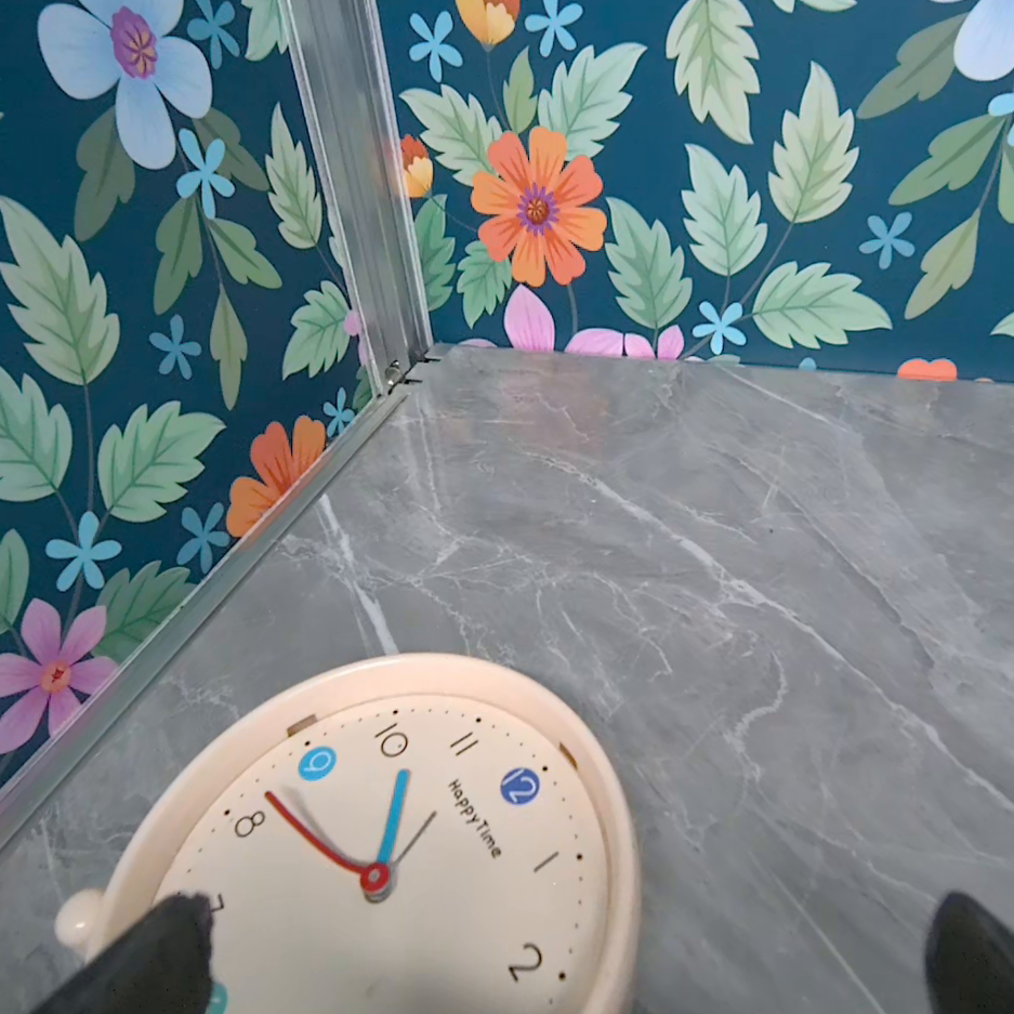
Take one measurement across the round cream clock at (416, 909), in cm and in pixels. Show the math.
Physical size ~ 13.2 cm
Opposite edges: (63, 909), (639, 909)
Apparent size = 639 - 63 = 576 px
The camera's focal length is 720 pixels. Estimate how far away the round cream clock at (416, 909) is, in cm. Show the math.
Depth = focal length * physical size / apparent size = 720 * 13.2 / 576 = 16.5 cm
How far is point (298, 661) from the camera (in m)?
0.271
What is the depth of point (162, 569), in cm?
36.7
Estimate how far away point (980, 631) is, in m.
0.258
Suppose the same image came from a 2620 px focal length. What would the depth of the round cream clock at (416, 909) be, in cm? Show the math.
Depth = focal length * physical size / apparent size = 2620 * 13.2 / 576 = 60.0 cm
